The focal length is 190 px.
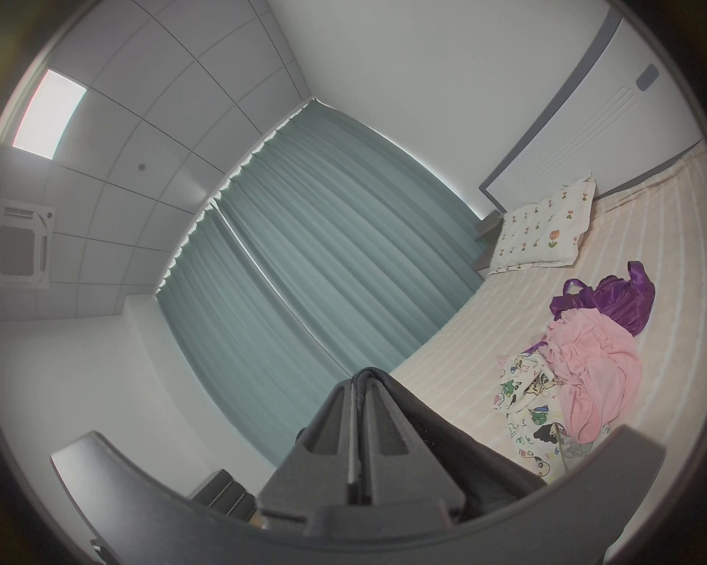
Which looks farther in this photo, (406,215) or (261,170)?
(261,170)

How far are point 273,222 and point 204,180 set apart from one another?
1017mm

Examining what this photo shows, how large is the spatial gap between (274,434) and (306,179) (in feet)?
8.66

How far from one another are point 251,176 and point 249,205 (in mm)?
371

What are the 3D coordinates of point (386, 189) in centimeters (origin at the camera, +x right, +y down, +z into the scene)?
(29.2, -79.6, 152.8)

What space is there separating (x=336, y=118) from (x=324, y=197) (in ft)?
3.17

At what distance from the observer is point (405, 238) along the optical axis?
1.50 meters

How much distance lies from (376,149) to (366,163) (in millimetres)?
187

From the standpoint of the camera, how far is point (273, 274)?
5.421 ft

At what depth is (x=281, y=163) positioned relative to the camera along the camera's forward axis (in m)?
1.70

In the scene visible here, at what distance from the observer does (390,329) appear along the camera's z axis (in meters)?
1.49

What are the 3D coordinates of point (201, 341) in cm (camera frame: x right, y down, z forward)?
(-172.5, 67.5, 177.9)

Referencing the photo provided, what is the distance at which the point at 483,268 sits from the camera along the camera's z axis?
1.30 metres

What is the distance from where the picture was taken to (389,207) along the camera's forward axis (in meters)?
1.52

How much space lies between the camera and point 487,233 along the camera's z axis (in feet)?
4.20

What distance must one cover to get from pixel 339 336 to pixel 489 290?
114.2 cm

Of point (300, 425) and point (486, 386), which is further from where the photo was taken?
point (300, 425)

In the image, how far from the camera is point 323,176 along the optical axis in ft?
5.29

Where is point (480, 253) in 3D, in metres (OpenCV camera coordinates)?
(1.072, -0.245, 1.410)

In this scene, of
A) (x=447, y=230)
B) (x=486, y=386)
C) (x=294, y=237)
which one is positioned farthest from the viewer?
(x=294, y=237)

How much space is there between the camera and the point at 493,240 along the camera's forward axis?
4.248 ft

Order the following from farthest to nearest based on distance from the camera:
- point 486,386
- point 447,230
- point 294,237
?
point 294,237 → point 447,230 → point 486,386

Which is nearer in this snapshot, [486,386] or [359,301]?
[486,386]
